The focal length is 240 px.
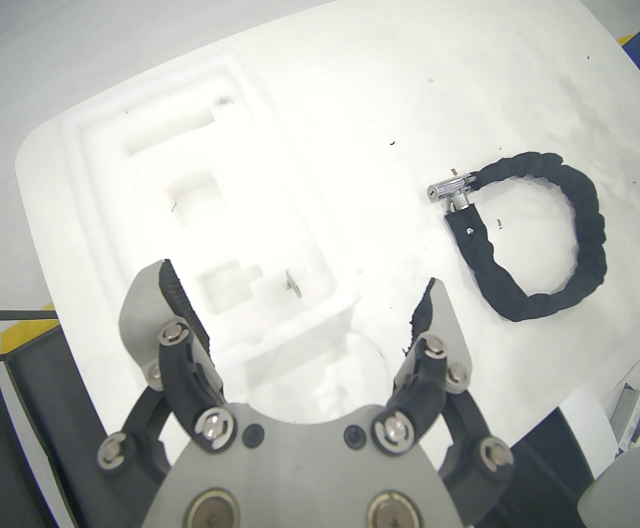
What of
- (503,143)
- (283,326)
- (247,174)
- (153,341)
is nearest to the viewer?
(153,341)

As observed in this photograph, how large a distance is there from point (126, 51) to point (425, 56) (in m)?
0.427

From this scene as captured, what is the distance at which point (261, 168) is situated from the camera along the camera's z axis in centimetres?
23.9

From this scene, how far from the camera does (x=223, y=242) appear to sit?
229mm

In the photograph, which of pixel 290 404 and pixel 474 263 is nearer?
pixel 290 404

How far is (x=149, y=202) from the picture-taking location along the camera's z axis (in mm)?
229

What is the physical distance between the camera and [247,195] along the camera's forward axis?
0.774 feet

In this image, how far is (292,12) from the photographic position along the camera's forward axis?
0.314 metres

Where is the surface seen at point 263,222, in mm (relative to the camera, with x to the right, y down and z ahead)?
(-41, -44, 232)

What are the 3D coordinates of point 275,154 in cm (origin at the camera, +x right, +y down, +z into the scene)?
(-3.1, -11.6, 24.1)

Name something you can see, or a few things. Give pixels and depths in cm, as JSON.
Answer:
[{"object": "small metal key", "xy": [292, 283], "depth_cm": 22.1}]

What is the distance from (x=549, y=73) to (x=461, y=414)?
531 millimetres

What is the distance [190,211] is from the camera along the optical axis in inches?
9.13

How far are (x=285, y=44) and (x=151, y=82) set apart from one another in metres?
0.181

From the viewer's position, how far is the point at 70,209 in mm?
259

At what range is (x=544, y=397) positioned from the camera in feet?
0.799

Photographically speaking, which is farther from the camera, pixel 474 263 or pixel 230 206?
pixel 474 263

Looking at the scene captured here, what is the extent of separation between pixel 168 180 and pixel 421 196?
0.276m
